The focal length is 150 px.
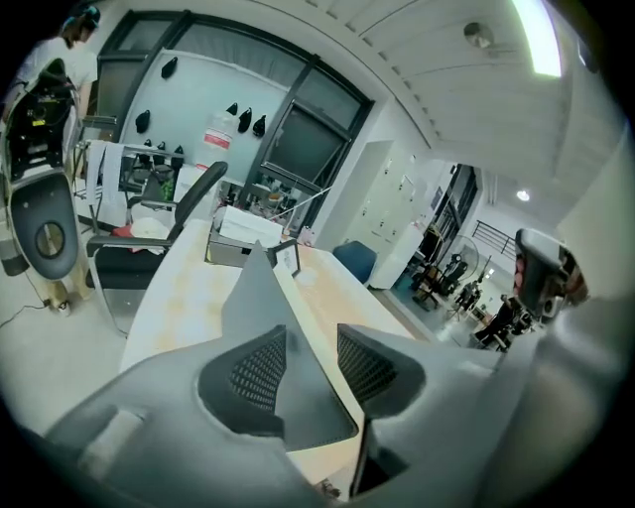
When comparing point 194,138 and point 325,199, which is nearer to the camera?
point 194,138

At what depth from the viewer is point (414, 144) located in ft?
5.743

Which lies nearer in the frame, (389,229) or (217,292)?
(217,292)

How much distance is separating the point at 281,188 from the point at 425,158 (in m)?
2.437

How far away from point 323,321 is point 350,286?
0.936 ft

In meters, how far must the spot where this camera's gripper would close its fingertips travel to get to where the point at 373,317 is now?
0.428

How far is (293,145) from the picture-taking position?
161.2 centimetres

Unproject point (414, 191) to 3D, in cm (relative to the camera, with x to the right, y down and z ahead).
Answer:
(121.2, -74.0, 156.4)

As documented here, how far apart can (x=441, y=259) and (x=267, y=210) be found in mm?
6318

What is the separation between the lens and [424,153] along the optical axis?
1.908m

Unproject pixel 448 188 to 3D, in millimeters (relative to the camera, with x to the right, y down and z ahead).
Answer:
(3628, -1748, 3072)

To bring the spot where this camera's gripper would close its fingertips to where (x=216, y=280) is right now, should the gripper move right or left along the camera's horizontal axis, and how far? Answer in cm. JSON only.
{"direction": "left", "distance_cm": 23.1}

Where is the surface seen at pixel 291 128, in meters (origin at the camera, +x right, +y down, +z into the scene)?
(-0.284, -1.488, 1.484)

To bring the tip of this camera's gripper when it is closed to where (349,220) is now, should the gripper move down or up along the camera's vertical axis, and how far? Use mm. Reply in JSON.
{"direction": "up", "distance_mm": 370}

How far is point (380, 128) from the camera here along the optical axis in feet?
4.790

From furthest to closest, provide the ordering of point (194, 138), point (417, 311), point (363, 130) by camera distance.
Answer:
1. point (417, 311)
2. point (363, 130)
3. point (194, 138)

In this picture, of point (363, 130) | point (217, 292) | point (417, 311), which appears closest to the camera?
point (217, 292)

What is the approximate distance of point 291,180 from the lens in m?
1.697

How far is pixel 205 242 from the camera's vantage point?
0.397m

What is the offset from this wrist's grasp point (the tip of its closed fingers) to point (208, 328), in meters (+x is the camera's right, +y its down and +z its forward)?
(-0.181, 0.072, 0.089)

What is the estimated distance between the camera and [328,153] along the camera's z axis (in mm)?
1815

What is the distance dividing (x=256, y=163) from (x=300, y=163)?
59.7 centimetres

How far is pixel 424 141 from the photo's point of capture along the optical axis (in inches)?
70.60

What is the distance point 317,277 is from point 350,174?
5.003ft

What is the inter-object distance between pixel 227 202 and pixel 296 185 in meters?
0.830

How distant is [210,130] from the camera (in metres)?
0.768

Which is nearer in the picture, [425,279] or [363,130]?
[363,130]
